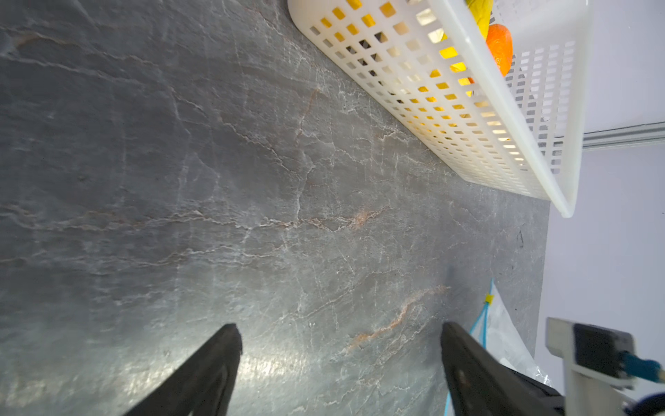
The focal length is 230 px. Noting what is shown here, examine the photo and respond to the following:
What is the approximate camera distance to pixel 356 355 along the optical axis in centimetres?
20.5

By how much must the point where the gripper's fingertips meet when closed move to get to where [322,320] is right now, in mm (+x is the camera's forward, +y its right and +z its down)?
(87, -10, 33)

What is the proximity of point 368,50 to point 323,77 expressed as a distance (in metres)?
0.044

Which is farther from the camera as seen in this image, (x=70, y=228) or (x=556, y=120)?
(x=556, y=120)

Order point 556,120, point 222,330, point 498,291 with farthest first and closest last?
point 498,291 → point 556,120 → point 222,330

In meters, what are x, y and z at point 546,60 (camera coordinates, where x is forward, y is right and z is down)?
(0.275, 0.247, -0.159)

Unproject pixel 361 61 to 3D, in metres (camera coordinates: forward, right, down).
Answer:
(0.158, 0.016, -0.090)

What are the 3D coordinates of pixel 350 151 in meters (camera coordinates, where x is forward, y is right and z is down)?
(0.193, 0.011, -0.041)

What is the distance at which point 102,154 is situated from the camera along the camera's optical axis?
0.344 feet

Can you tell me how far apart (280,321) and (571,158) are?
0.333 metres

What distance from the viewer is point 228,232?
138 mm

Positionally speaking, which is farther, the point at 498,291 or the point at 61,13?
the point at 498,291

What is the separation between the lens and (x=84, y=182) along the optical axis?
0.102 meters

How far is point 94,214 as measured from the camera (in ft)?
0.341

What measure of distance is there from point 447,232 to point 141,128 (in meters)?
0.305

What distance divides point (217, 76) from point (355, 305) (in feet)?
0.609

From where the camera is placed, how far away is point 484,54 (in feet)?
0.325

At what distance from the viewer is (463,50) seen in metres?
0.097

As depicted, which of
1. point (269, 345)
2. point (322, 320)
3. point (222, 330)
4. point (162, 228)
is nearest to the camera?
point (222, 330)

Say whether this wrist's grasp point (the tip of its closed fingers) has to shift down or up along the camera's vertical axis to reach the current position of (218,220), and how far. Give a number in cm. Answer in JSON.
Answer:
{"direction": "up", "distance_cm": 4.3}

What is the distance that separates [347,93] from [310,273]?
0.136 m

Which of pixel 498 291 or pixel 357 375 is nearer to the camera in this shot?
pixel 357 375

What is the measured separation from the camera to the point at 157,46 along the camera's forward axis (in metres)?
0.115

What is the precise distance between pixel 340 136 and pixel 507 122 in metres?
0.108

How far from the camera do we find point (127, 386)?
0.369 feet

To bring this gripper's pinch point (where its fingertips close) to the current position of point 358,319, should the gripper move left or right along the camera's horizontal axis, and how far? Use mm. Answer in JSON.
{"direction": "right", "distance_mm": 20}

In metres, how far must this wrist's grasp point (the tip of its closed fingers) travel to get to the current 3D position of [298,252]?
0.080
